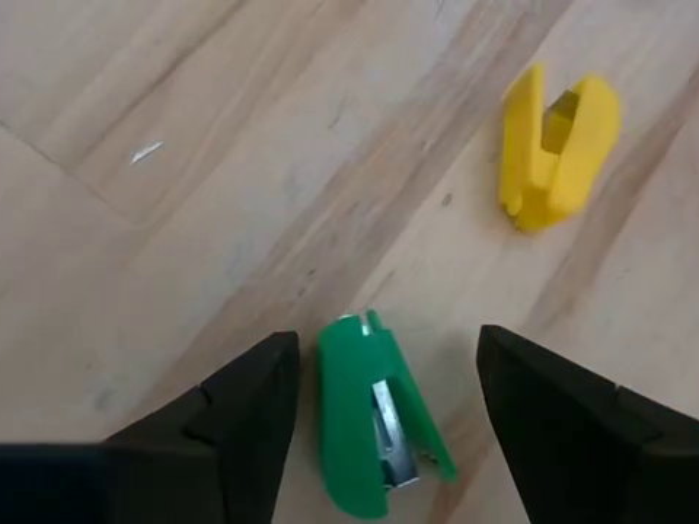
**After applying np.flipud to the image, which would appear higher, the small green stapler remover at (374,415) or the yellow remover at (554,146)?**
The small green stapler remover.

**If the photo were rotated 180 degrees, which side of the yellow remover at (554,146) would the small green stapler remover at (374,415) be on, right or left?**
Right.

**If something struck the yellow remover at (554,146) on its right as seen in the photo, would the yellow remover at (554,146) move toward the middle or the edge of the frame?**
The middle.

